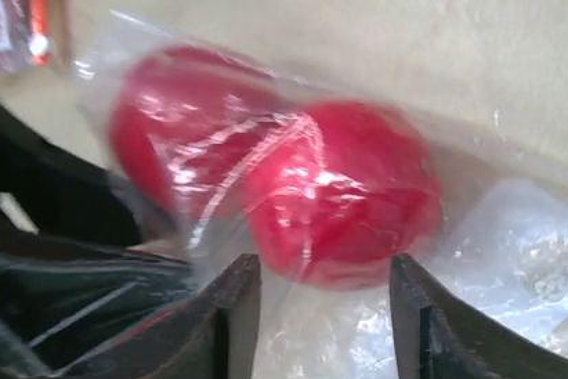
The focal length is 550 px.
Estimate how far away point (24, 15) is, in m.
0.401
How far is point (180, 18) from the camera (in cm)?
32.8
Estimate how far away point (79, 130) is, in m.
0.393
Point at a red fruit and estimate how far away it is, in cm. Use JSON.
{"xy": [342, 192], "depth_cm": 17.5}
